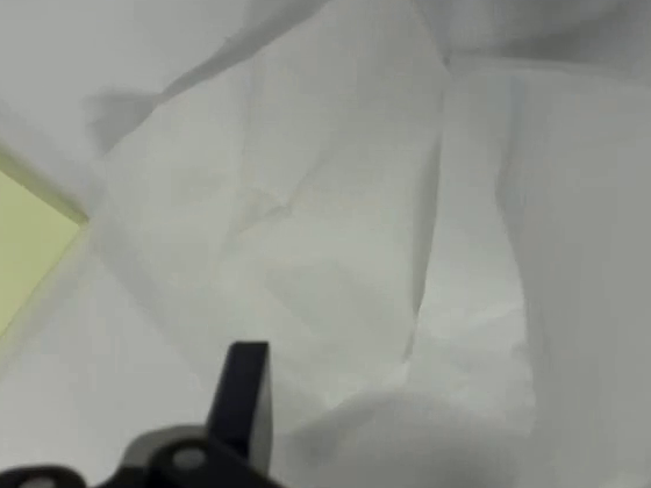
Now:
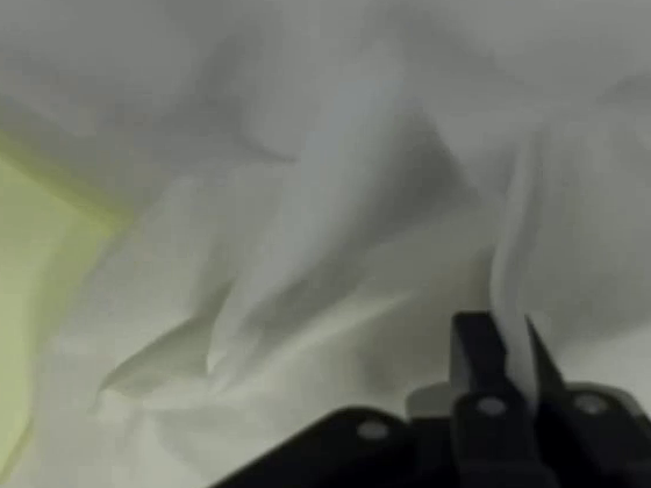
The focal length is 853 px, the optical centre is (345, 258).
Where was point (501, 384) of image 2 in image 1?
on the gripper
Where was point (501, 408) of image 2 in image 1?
on the gripper
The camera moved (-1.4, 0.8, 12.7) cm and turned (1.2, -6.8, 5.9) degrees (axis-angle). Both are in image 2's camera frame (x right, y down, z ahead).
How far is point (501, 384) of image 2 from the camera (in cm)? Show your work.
Match in image 1: it moves with the camera, so can't triangulate
Depth by eye ≈ 13.6 cm
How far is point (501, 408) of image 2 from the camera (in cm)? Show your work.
Match in image 1: it moves with the camera, so can't triangulate
Depth by eye ≈ 12.6 cm
